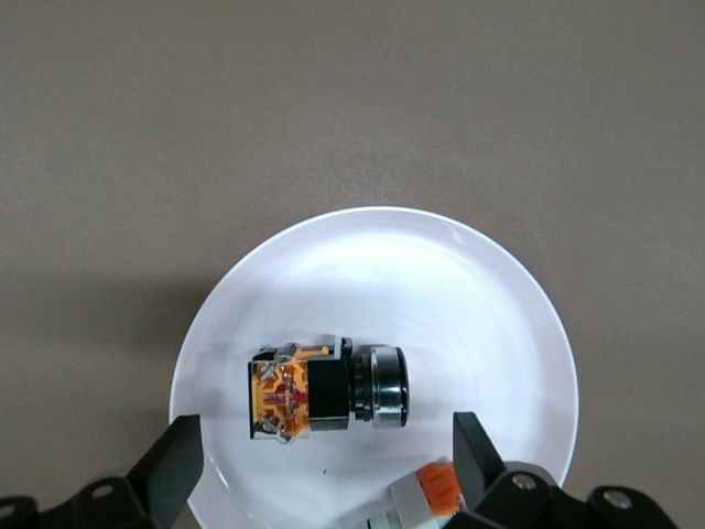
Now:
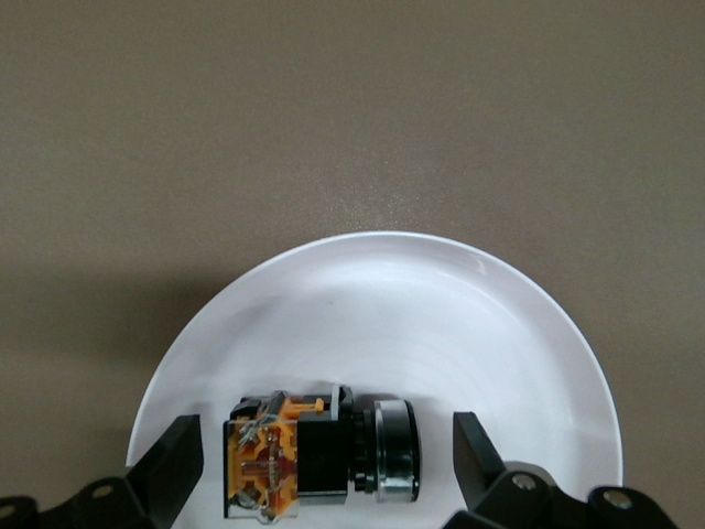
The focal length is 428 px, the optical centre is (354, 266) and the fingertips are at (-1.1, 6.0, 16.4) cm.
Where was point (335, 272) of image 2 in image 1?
[335, 243]
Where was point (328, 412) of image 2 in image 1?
[332, 355]
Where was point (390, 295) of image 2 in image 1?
[382, 262]
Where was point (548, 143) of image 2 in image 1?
[515, 131]
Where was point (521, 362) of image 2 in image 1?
[495, 317]
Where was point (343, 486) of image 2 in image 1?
[345, 413]
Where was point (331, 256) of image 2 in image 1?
[331, 229]
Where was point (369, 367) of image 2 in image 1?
[366, 322]
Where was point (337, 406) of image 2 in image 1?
[339, 351]
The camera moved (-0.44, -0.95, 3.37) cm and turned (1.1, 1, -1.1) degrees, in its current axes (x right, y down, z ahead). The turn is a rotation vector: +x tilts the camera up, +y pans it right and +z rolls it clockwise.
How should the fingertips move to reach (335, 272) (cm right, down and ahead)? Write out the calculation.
In image 1: (335, 243)
Lens distortion: small
With the camera's turn undone = (335, 243) rotated by (-1.1, -1, 1.1) degrees = (328, 251)
Disparity in y = 251 − 272 = -21 px
Pixels from centre = 251 − 266 = -15 px
Depth = (focal length × move down − pixels from centre × move ahead) ÷ disparity = (428 × (-0.95) − (-15) × 3.37) ÷ (-21) = (-406.6 − (-50.55)) ÷ (-21) = -356.05 ÷ (-21) = 17.0 cm
Right of the camera = (x − centre x) × depth ÷ focal length = (335 − 354) × 17.0 ÷ 428 = -0.8 cm
Down from the camera = (y − centre y) × depth ÷ focal length = (272 − 266) × 17.0 ÷ 428 = 0.2 cm
From the fingertips = (right, down, depth) − fingertips = (-0.8, 0.2, 17.0) − (-1.1, 6.0, 16.4) = (0.3, -5.8, 0.6) cm
Between the fingers? no
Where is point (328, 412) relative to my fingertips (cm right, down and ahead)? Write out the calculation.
In image 1: (332, 355)
Lens distortion: small
With the camera's turn undone = (332, 355) rotated by (-1.1, -1, 1.1) degrees = (323, 363)
Disparity in y = 363 − 412 = -49 px
Pixels from centre = 363 − 266 = 97 px
Depth = (focal length × move down − pixels from centre × move ahead) ÷ disparity = (428 × (-0.95) − 97 × 3.37) ÷ (-49) = (-406.6 − 326.89) ÷ (-49) = -733.49 ÷ (-49) = 15.0 cm
Right of the camera = (x − centre x) × depth ÷ focal length = (328 − 354) × 15.0 ÷ 428 = -0.9 cm
Down from the camera = (y − centre y) × depth ÷ focal length = (412 − 266) × 15.0 ÷ 428 = 5.1 cm
From the fingertips = (right, down, depth) − fingertips = (-0.9, 5.1, 15.0) − (-1.1, 6.0, 16.4) = (0.2, -0.9, -1.4) cm
Between the fingers? yes
